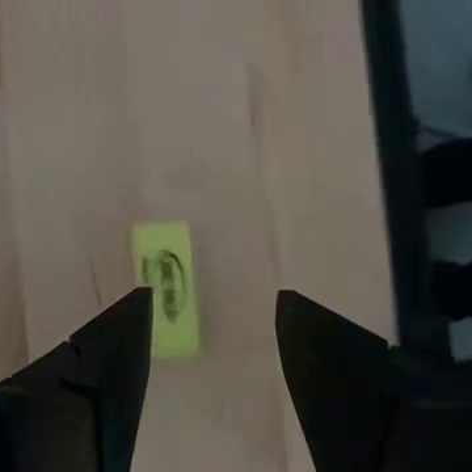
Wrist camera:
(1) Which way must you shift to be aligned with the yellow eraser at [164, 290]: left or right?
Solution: left
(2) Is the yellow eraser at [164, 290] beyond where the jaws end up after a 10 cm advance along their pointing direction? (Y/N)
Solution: N.
